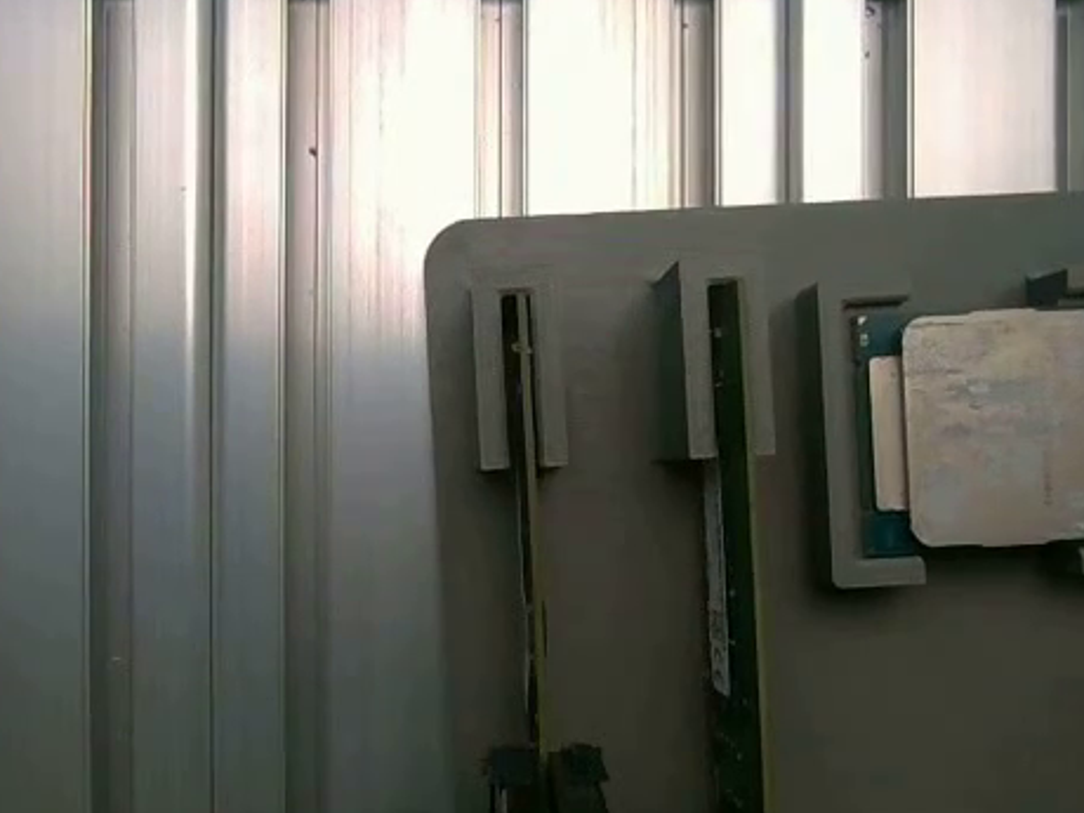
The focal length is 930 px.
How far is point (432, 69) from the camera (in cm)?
19.0
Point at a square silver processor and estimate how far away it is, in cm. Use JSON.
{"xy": [1019, 432], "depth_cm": 16.9}
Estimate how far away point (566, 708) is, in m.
0.181
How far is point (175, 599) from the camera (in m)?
0.188
